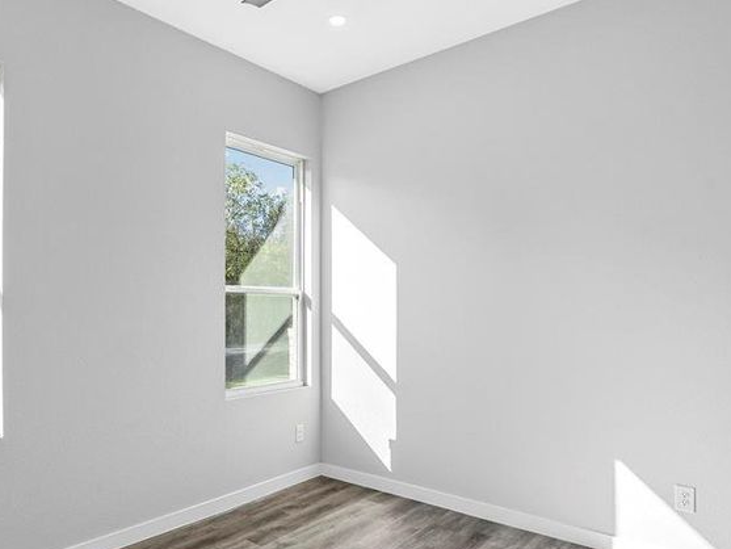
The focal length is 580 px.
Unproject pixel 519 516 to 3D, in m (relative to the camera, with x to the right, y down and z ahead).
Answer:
(0.89, 1.43, 3.52)

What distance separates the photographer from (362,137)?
430 cm

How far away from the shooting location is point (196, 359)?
347cm

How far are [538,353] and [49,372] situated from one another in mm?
2677

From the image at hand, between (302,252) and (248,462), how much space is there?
161 centimetres

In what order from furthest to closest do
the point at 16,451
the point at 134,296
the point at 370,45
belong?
the point at 370,45
the point at 134,296
the point at 16,451

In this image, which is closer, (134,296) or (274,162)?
(134,296)

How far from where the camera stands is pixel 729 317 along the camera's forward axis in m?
2.97

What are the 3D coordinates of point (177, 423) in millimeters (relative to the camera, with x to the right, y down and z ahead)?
(-1128, 894, 3325)

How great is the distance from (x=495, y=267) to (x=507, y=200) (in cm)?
41

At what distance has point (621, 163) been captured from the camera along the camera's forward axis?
3275 millimetres

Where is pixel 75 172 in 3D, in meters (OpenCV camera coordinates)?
(-1.49, -0.52, 2.82)

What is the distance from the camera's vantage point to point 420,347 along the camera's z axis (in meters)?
3.94

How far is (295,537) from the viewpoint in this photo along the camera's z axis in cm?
323

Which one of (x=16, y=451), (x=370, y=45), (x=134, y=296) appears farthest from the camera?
(x=370, y=45)

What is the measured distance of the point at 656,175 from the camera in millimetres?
3169

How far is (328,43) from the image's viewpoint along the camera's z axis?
3708mm

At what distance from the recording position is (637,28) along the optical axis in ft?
10.7

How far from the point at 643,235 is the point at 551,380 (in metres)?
0.92

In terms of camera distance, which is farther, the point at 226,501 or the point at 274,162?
the point at 274,162

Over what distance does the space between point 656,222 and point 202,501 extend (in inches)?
118

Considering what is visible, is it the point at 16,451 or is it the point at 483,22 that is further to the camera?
the point at 483,22

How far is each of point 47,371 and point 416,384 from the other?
2.31 metres
